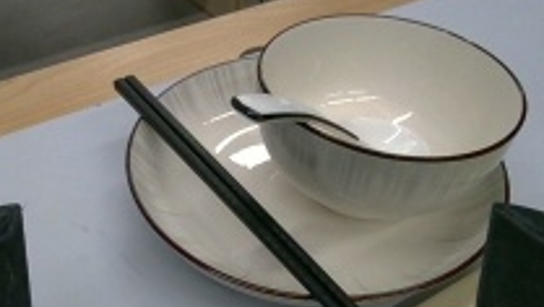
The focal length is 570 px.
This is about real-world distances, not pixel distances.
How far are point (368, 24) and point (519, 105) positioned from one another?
3.40 inches

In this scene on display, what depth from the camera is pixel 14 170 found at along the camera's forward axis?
0.981ft

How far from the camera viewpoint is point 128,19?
1.732m

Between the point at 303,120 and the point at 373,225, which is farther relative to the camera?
the point at 373,225

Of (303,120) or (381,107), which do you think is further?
(381,107)

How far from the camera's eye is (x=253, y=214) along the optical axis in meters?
0.234

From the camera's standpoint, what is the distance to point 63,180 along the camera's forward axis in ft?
0.971

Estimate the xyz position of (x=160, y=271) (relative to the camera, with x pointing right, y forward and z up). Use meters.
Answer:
(-0.052, 0.254, -0.055)

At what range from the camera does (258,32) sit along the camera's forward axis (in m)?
0.484

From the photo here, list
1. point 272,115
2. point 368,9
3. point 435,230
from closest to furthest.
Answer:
point 272,115
point 435,230
point 368,9

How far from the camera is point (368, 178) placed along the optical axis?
22.5cm

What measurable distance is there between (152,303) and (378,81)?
16.2cm

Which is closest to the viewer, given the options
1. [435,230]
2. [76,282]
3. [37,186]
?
[76,282]

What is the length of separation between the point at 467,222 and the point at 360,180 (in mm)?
67

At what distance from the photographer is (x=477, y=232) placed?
255 millimetres

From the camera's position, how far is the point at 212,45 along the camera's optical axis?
0.462 metres

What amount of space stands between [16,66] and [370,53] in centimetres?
142.1

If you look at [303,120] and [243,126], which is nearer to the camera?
[303,120]

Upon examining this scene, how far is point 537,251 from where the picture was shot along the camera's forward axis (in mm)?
85

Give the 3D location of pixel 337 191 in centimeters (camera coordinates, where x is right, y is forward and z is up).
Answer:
(2.6, 23.7, -1.6)

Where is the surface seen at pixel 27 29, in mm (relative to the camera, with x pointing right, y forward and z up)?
(-735, 1648, 373)

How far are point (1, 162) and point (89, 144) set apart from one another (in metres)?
0.051

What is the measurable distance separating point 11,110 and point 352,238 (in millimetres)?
252
